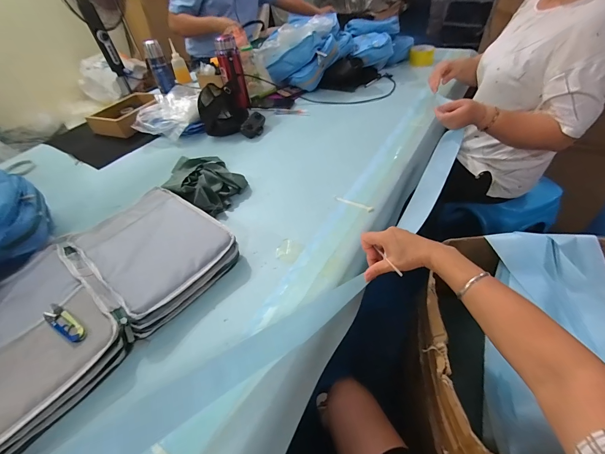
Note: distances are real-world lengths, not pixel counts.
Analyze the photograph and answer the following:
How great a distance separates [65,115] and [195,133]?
1.57 m

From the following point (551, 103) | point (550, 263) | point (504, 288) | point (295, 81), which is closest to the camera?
point (504, 288)

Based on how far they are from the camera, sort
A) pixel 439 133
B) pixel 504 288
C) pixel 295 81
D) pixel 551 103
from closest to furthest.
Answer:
1. pixel 504 288
2. pixel 551 103
3. pixel 439 133
4. pixel 295 81

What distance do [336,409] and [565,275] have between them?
515mm

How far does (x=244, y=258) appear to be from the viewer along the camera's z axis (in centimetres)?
58.1

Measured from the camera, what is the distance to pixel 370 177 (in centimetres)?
71.6

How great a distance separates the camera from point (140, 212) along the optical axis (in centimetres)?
63.6

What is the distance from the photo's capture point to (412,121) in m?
0.87

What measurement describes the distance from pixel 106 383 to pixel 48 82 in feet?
7.23

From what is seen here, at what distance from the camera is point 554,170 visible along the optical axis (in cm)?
138.8

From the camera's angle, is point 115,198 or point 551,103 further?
point 115,198

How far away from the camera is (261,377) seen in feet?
1.40

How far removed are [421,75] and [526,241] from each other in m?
0.78

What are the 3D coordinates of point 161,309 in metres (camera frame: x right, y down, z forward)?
(-0.243, 0.141, 0.489)

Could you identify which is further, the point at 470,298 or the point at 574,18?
the point at 574,18

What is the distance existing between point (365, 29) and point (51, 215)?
1230 millimetres

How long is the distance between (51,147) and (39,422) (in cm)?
92.4

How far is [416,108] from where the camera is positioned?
927mm

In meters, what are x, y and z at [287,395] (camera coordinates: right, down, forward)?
(-0.022, 0.260, 0.438)

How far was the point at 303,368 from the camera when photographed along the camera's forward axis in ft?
1.55

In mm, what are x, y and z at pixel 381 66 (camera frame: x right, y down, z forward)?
(325, -663, 1173)

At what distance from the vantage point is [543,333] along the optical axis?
325 millimetres

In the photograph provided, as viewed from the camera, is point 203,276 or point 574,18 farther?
point 574,18
